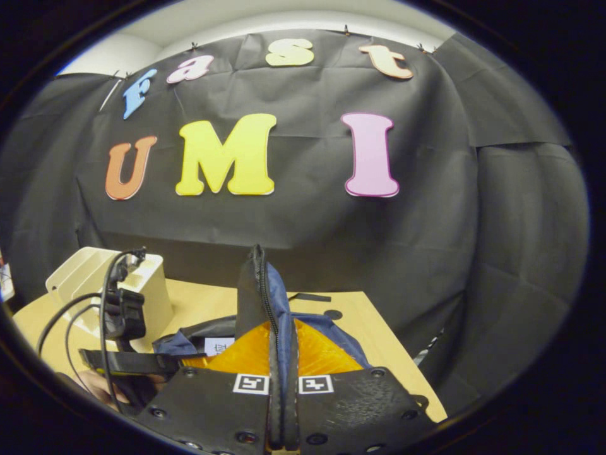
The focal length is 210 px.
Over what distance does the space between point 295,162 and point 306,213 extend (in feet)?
0.586

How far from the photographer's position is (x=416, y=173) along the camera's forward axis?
56.0 cm

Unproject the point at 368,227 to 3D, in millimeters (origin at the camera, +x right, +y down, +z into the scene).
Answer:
(196, -3, 602)

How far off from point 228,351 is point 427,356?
0.999 metres

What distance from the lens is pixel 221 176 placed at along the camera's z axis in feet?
2.007

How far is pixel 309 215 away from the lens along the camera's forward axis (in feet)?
1.976

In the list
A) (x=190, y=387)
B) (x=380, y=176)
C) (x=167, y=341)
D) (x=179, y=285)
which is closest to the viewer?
(x=190, y=387)

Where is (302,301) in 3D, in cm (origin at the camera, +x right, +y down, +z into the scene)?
(0.3, 26.2, 62.2)

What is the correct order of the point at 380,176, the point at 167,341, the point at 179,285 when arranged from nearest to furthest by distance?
1. the point at 167,341
2. the point at 380,176
3. the point at 179,285

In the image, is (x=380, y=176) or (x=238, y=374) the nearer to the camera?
(x=238, y=374)

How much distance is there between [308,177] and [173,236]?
505mm

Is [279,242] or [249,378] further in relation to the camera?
[279,242]

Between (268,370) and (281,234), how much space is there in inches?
21.59

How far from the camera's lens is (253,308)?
0.140m

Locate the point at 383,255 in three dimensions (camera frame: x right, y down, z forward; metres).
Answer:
(0.258, 0.094, 0.622)

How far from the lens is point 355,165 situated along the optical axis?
1.861 ft

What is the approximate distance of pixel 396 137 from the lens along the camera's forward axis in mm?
544

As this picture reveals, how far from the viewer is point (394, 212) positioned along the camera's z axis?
0.586 m

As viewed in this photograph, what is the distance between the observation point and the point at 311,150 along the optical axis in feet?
1.921

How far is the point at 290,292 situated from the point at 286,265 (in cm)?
11.9

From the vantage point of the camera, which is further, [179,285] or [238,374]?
[179,285]

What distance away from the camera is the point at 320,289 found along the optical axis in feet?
2.206

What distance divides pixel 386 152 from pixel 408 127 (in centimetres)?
15.0
